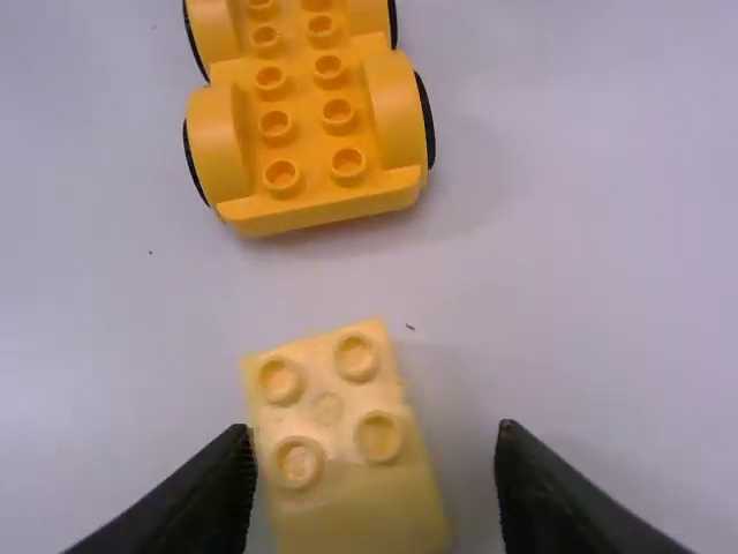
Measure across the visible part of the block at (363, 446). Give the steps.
True size ≈ 3.1 cm
Endpoints: (259, 474), (420, 432)
Apparent size = √((420 - 259)² + (474 - 432)²) = 166 px
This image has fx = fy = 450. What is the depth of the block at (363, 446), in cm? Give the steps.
Distance from the camera = focal length × true size / apparent size = 450 × 3.1 / 166 = 8.4 cm
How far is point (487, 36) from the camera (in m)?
0.153
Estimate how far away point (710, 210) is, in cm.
12.2
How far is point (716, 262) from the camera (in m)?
0.116
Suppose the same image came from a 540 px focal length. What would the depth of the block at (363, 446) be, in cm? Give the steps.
Distance from the camera = focal length × true size / apparent size = 540 × 3.1 / 166 = 10.1 cm
